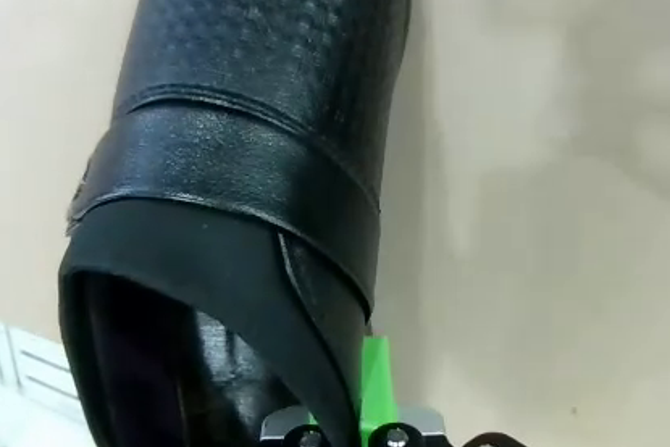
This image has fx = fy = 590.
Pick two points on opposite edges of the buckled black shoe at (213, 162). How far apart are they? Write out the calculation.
Real size ≈ 6.2 cm
Edge pixels: (95, 150), (379, 179)
Apparent size = √((379 - 95)² + (179 - 150)²) = 285 px
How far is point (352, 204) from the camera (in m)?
0.119
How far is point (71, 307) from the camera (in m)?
0.117
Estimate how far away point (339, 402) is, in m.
0.105
